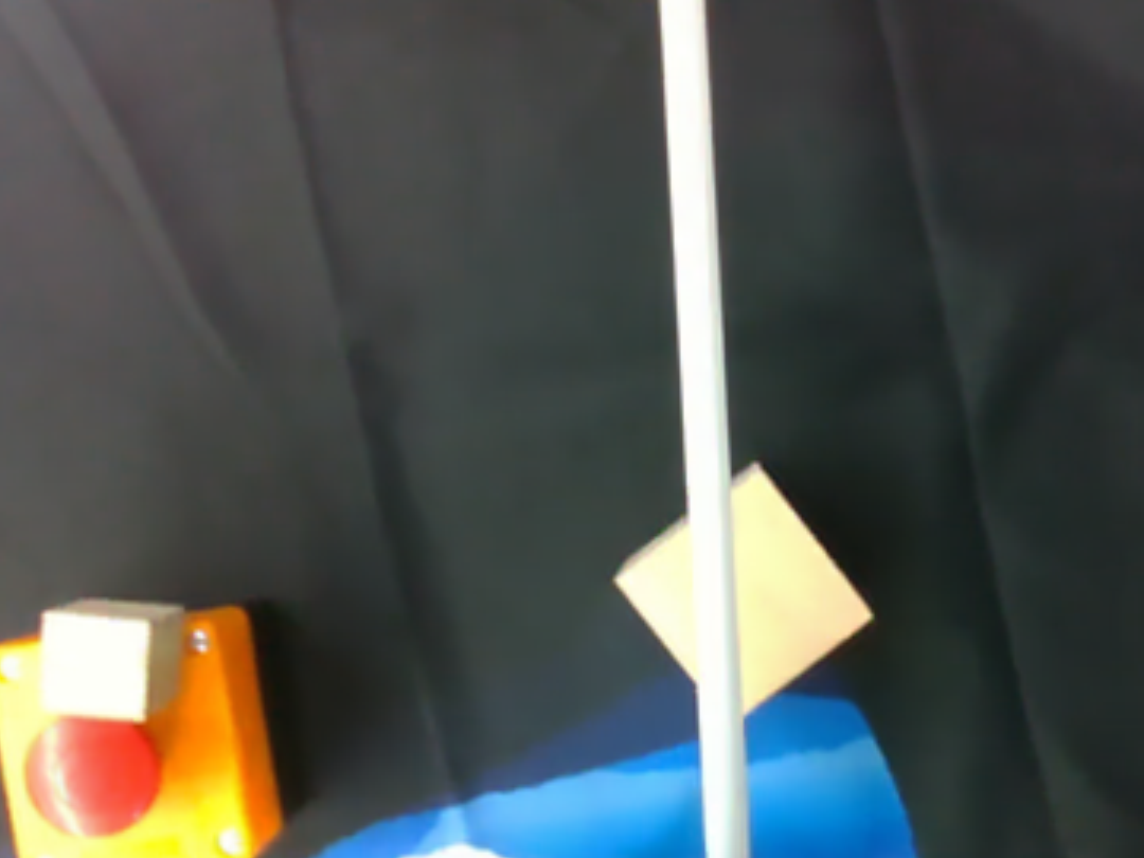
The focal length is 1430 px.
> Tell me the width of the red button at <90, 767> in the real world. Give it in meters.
That'd be about 0.038 meters.
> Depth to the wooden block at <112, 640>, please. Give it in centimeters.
Roughly 41.7 centimeters.
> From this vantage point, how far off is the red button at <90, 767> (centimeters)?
About 42.6 centimeters.
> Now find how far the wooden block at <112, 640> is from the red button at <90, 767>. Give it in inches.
approx 1.6 inches
